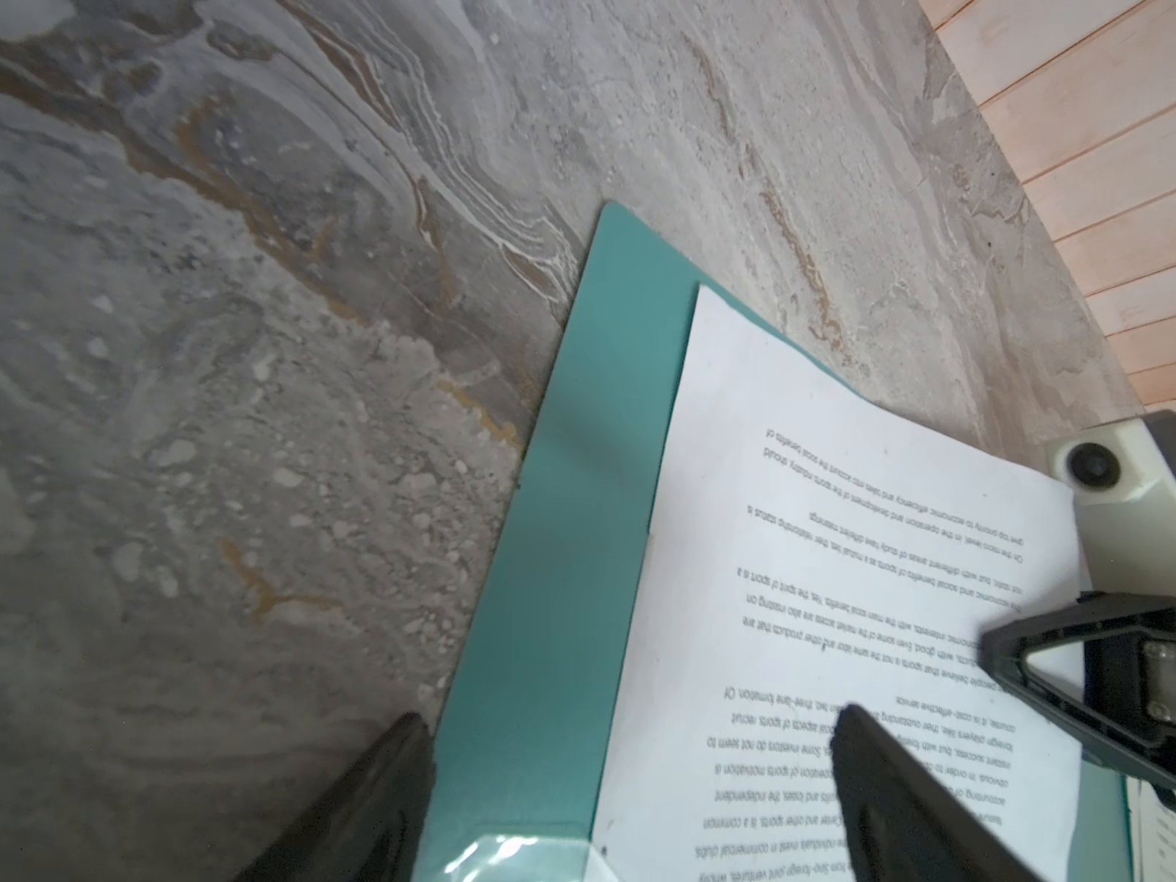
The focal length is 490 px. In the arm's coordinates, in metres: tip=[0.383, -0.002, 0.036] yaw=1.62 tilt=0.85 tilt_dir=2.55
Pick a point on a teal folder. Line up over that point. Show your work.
Teal folder: pixel (524, 727)
Where the gripper would land: (560, 706)
Error right in the image ~ -0.009 m
Error up in the image ~ -0.003 m
Image right, in the arm's axes = (cos(yaw), sin(yaw)) = (cos(1.62), sin(1.62)) = (-0.049, 0.999)
Image up, in the arm's axes = (-sin(yaw), cos(yaw)) = (-0.999, -0.049)
Move = error right * image right + error up * image up = -0.009 * (-0.049, 0.999) + (-0.003) * (-0.999, -0.049) = (0.003, -0.009) m
Target = tip + move = (0.383, -0.002) + (0.003, -0.009) = (0.386, -0.011) m
Length of the move = sqrt(0.003**2 + (-0.009)**2) = 0.009 m
Already lined up (within 0.02 m)? 0.009 < 0.02, so yes
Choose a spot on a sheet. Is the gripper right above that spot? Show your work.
Sheet: pixel (847, 540)
Where the gripper would land: (560, 706)
Error right in the image ~ 0.117 m
Error up in the image ~ 0.036 m
Image right, in the arm's axes = (cos(yaw), sin(yaw)) = (cos(1.62), sin(1.62)) = (-0.049, 0.999)
Image up, in the arm's axes = (-sin(yaw), cos(yaw)) = (-0.999, -0.049)
Move = error right * image right + error up * image up = 0.117 * (-0.049, 0.999) + 0.036 * (-0.999, -0.049) = (-0.042, 0.115) m
Target = tip + move = (0.383, -0.002) + (-0.042, 0.115) = (0.341, 0.113) m
Length of the move = sqrt((-0.042)**2 + 0.115**2) = 0.122 m
Lined up (within 0.02 m)? 0.122 >= 0.02, so no
